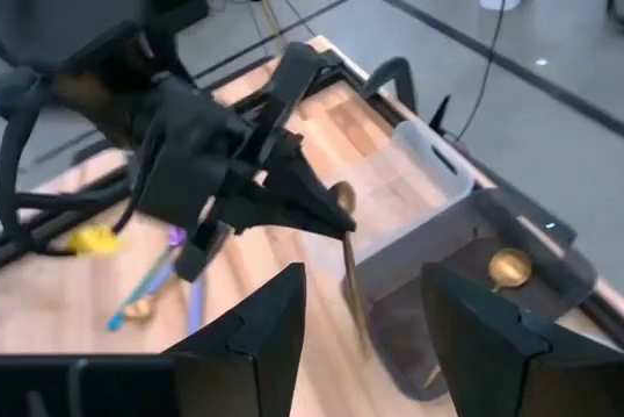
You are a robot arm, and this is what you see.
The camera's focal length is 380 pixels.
Prompt: Determine the axial distance between the fingertips and the gold-toned utensil seen at (510, 266). Report lengths in cm. Number only.
Response: 26.0

Prompt: I need to line up with the gold-toned utensil seen at (510, 266). How far sideways, in cm?
Response: right by 18.2

